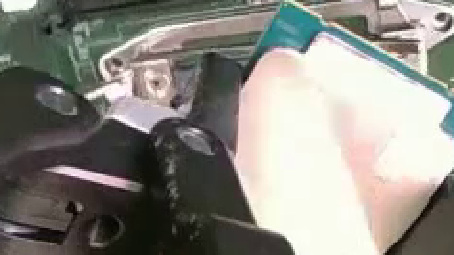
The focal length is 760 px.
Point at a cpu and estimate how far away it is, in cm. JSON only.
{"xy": [347, 163], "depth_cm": 14.4}
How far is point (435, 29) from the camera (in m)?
0.21
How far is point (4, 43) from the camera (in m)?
0.22
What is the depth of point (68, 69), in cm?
22.4
